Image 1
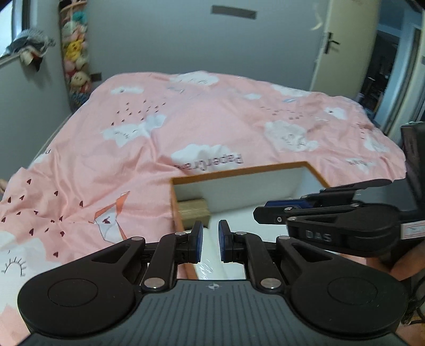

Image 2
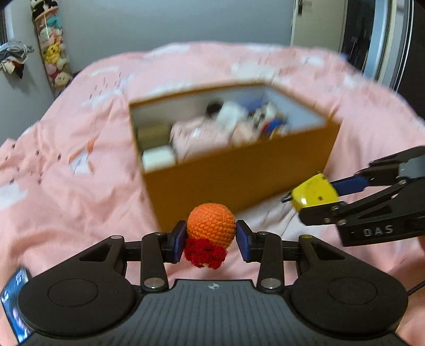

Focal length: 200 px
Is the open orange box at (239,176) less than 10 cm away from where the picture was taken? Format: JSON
{"answer": false}
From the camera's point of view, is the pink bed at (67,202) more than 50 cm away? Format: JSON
{"answer": false}
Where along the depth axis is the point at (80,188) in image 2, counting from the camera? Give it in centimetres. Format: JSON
{"answer_cm": 26.8}
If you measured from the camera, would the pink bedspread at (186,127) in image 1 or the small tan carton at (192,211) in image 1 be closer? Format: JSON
{"answer": "small tan carton"}
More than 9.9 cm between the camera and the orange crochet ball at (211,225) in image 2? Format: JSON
{"answer": true}
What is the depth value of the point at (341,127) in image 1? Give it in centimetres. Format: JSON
{"answer_cm": 80.6}
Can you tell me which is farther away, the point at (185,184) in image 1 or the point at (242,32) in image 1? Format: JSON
{"answer": "point at (242,32) in image 1"}
